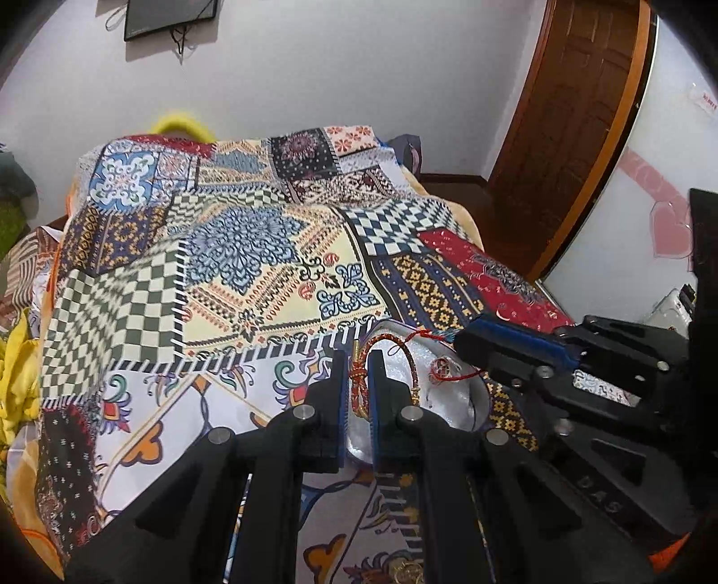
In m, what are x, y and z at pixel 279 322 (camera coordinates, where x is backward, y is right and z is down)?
(-0.207, -0.062, 0.026)

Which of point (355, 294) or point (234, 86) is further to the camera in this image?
point (234, 86)

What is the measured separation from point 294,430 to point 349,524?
11.6cm

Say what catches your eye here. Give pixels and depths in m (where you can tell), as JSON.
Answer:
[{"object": "red braided bracelet", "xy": [406, 355]}, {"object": "silver tray", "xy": [476, 400], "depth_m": 0.163}]

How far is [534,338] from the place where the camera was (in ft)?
0.344

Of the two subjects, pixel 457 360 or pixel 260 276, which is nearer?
pixel 457 360

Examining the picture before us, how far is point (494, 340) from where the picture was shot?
0.110 m

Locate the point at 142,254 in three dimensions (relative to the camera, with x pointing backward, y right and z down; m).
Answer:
(-0.280, -0.287, -0.046)

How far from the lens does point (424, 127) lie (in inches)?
56.69

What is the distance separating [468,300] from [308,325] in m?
0.149

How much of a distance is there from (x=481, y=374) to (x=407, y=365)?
0.064 meters

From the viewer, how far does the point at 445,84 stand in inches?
48.57

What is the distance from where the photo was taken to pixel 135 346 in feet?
0.503

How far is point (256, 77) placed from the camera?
0.876m

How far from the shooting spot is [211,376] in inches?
6.70

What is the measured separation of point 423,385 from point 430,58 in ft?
5.353

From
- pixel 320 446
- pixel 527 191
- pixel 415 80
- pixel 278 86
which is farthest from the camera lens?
pixel 527 191

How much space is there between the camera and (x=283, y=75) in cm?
92.3
